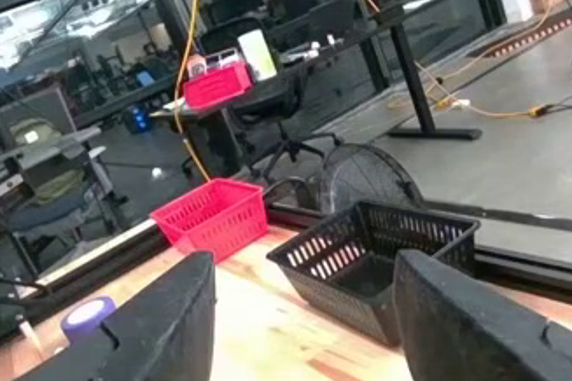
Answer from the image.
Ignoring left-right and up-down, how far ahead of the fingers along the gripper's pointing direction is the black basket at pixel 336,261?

37.1 cm

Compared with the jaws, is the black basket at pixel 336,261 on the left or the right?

Right

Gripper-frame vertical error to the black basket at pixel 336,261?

20.5 cm down

